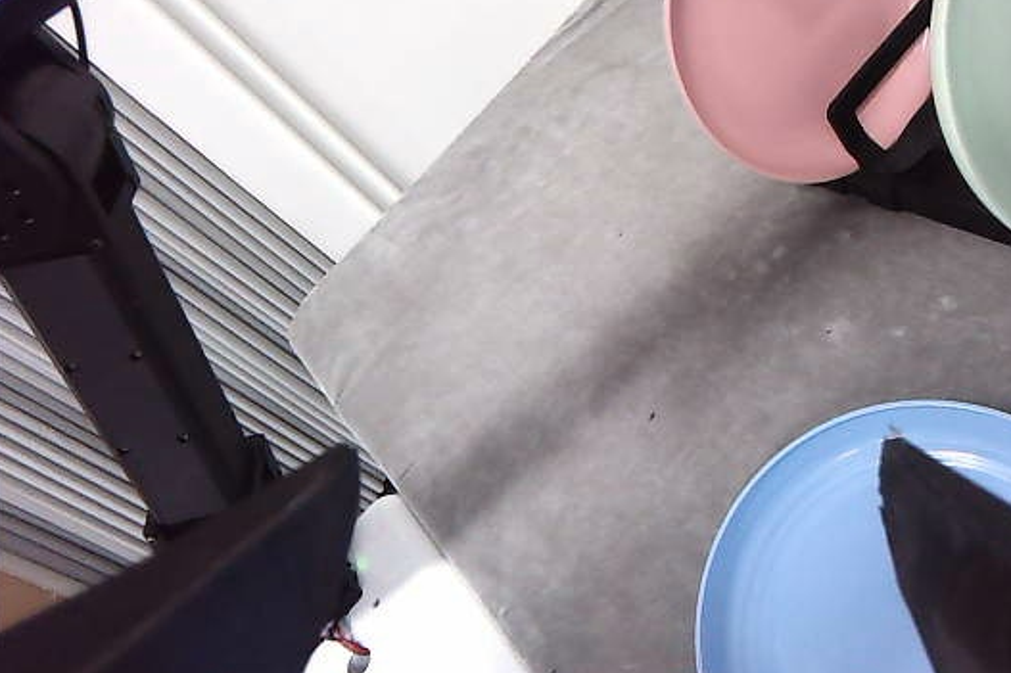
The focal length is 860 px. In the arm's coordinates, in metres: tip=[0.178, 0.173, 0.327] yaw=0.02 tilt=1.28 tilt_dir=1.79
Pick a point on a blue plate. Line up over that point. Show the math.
Blue plate: at (814, 570)
Where the gripper would land: below the picture
Error right in the picture ≈ -0.075 m
Error up in the picture ≈ 0.146 m
Picture right, in the arm's axes = (cos(yaw), sin(yaw)) = (cos(0.02), sin(0.02)) = (1.000, 0.020)
Picture up, in the arm's axes = (-sin(yaw), cos(yaw)) = (-0.020, 1.000)
Move = error right · picture right + error up · picture up = -0.075 · (1.000, 0.020) + 0.146 · (-0.020, 1.000) = (-0.078, 0.144) m
Goal = tip + move = (0.178, 0.173) + (-0.078, 0.144) = (0.100, 0.317) m
Length of the move = √((-0.078)² + 0.144²) = 0.164 m
Lined up before the move (within 0.02 m)? 0.164 ≥ 0.02, so no
